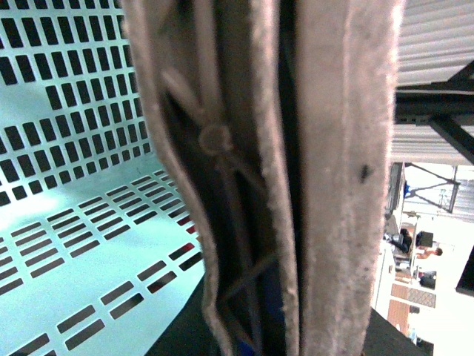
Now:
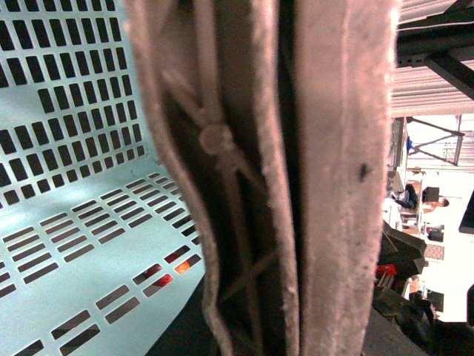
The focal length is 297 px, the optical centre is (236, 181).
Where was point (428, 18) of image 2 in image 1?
[432, 83]
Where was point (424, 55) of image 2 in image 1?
[427, 116]
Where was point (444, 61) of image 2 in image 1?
[446, 125]
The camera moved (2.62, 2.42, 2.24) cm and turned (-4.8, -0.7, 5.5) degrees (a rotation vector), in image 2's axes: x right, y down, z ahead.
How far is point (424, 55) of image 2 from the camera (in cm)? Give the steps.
Match in image 1: (427, 116)
Lens distortion: small
Without the rotation = (427, 116) rotated by (4.8, 0.7, -5.5) degrees = (428, 70)
Parallax in y = 70 - 55 = 15 px
Pixels from centre = 70 - 181 = -111 px
Depth = (focal length * move down - pixels from centre * move ahead) / parallax = (297 * 2.42 - (-111) * 2.24) / 15 = (718.74 - (-248.64)) / 15 = 967.38 / 15 = 64.5 cm
